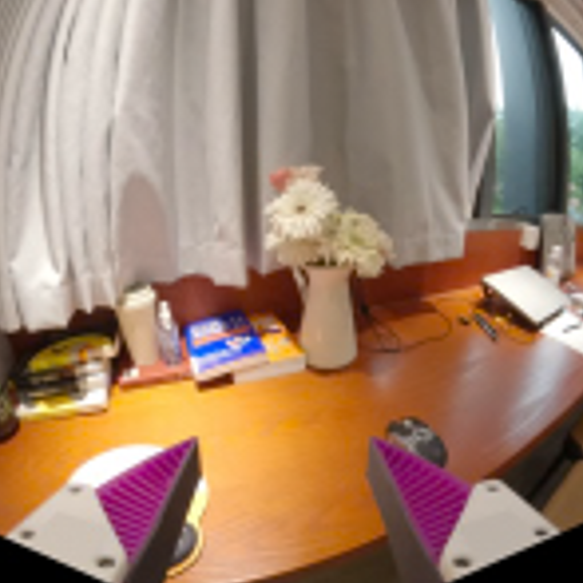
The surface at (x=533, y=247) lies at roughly 1.182 m from the camera.
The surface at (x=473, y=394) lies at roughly 0.595 m from the camera.
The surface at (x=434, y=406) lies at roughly 0.577 m from the camera.
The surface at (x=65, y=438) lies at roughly 0.489 m from the camera.
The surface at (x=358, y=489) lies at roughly 0.420 m from the camera.
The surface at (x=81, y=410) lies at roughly 0.550 m from the camera.
